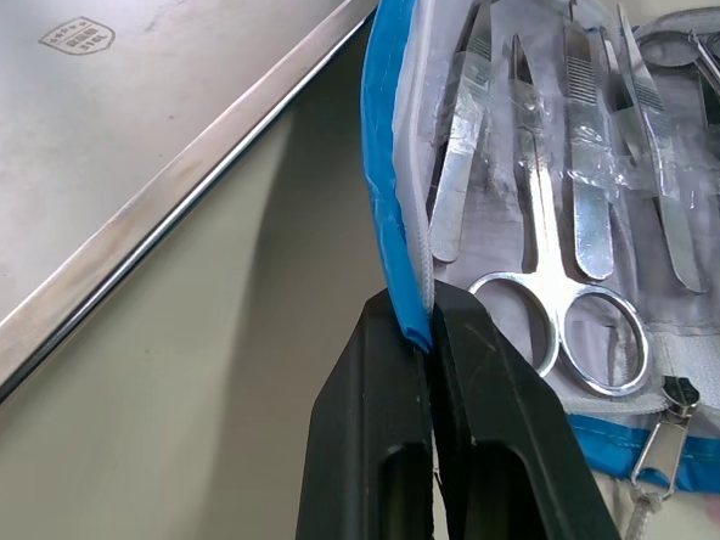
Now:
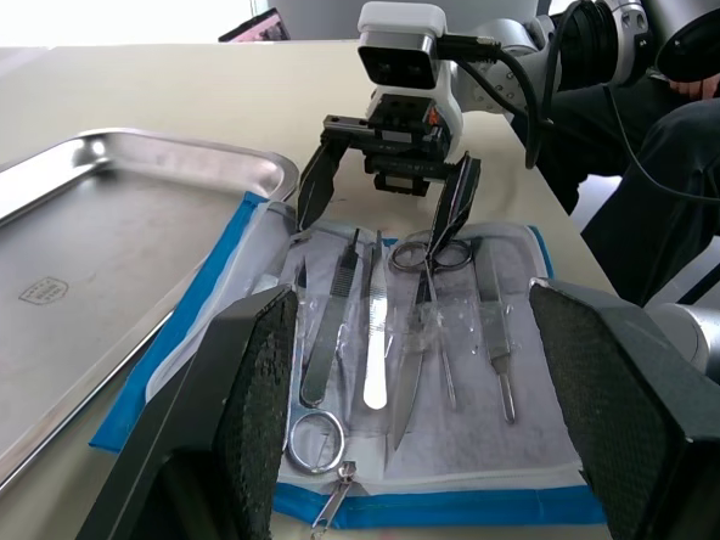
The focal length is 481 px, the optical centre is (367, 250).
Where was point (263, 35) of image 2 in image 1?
out of view
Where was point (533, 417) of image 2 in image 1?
out of view
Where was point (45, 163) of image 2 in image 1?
out of view
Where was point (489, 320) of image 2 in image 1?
out of view
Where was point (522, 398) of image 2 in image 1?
out of view
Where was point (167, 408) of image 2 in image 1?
on the gripper
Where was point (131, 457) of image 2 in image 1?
on the gripper
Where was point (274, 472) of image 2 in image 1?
on the gripper
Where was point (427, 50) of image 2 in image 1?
out of view
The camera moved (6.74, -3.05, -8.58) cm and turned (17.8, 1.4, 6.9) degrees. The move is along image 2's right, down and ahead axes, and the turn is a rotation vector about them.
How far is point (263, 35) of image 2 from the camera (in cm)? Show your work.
Match in image 1: out of view, so can't triangulate
Depth ≈ 97.4 cm
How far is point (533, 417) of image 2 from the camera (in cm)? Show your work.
Match in image 1: out of view, so can't triangulate
Depth ≈ 19.6 cm
